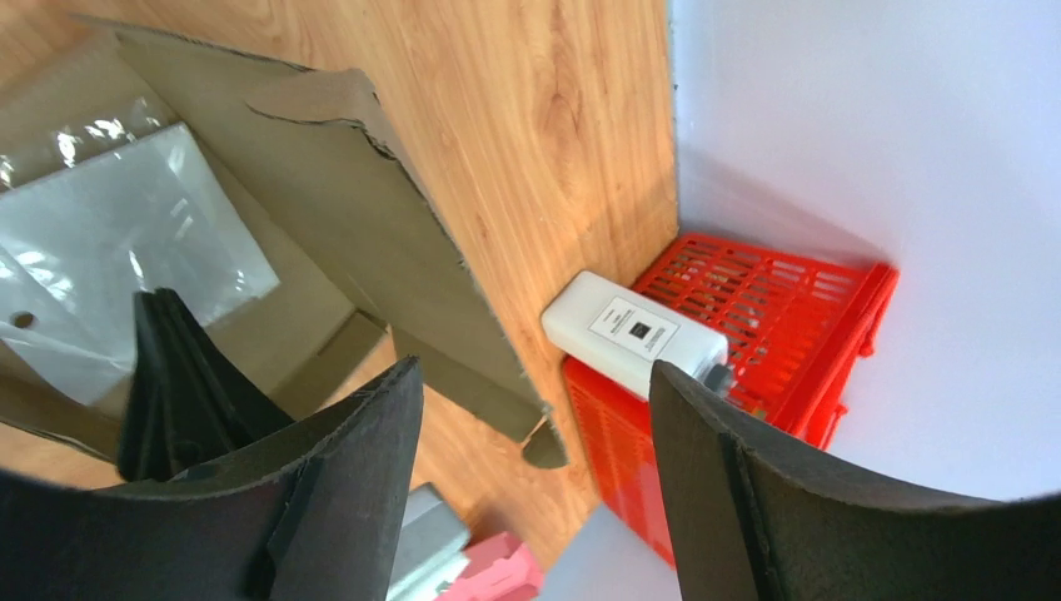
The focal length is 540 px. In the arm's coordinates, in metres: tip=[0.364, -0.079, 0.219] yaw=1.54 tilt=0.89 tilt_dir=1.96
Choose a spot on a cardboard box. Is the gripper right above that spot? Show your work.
Cardboard box: at (329, 243)
Going straight down, the gripper lands at: (217, 181)
Error right in the image ≈ 0.029 m
Error up in the image ≈ -0.028 m
Image right, in the arm's axes = (cos(yaw), sin(yaw)) = (cos(1.54), sin(1.54)) = (0.031, 1.000)
Image up, in the arm's axes = (-sin(yaw), cos(yaw)) = (-1.000, 0.031)
Move = error right × image right + error up × image up = 0.029 × (0.031, 1.000) + (-0.028) × (-1.000, 0.031) = (0.029, 0.028) m
Target = tip + move = (0.364, -0.079) + (0.029, 0.028) = (0.393, -0.051) m
Distance to move = √(0.029² + 0.028²) = 0.040 m
Lined up (within 0.02 m)? 0.040 ≥ 0.02, so no
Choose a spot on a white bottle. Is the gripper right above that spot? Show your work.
White bottle: at (617, 331)
Going straight down, the gripper lands at: (217, 181)
Error right in the image ≈ 0.263 m
Error up in the image ≈ -0.189 m
Image right, in the arm's axes = (cos(yaw), sin(yaw)) = (cos(1.54), sin(1.54)) = (0.031, 1.000)
Image up, in the arm's axes = (-sin(yaw), cos(yaw)) = (-1.000, 0.031)
Move = error right × image right + error up × image up = 0.263 × (0.031, 1.000) + (-0.189) × (-1.000, 0.031) = (0.197, 0.257) m
Target = tip + move = (0.364, -0.079) + (0.197, 0.257) = (0.561, 0.178) m
Distance to move = √(0.197² + 0.257²) = 0.324 m
Lined up (within 0.02 m)? 0.324 ≥ 0.02, so no
